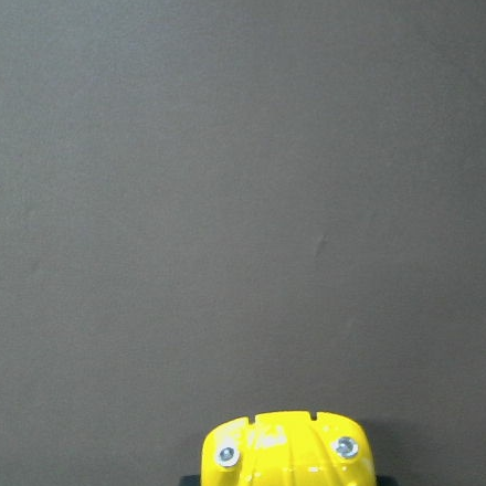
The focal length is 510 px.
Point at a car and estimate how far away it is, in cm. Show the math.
Position in the image: (285, 450)
Edge pixels: (202, 451), (370, 451)
Size in pixels = 370 - 202 = 168 px
Real size ≈ 4.5 cm
Depth = focal length * real size / size in pixels = 510 * 4.5 / 168 = 13.7 cm
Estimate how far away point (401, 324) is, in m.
0.182
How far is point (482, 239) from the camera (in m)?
0.185
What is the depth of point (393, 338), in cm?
18.1
